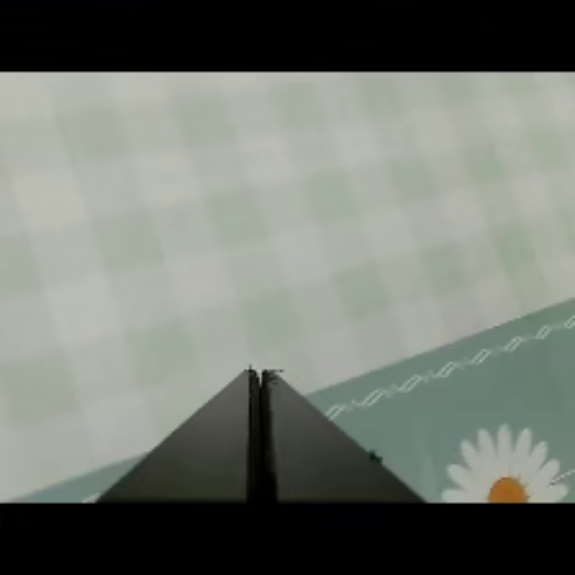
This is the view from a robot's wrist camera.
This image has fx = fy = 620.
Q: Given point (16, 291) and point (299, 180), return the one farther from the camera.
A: The more distant is point (299, 180).
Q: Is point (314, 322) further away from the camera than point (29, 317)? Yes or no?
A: yes
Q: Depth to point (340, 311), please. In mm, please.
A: Maybe 448 mm.
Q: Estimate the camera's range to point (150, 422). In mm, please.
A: Its depth is about 390 mm.
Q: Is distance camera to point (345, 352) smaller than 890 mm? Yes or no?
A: yes
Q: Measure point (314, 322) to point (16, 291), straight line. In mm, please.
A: Best guess: 198 mm.
